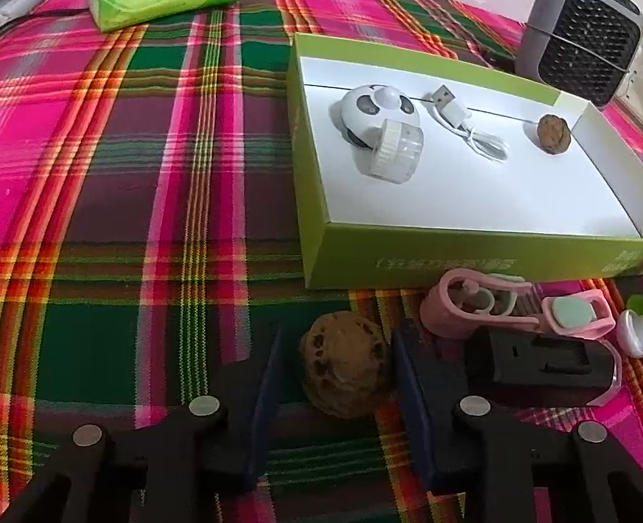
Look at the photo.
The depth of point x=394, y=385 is 11.1 cm.
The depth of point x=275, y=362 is 9.8 cm.
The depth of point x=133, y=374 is 11.4 cm.
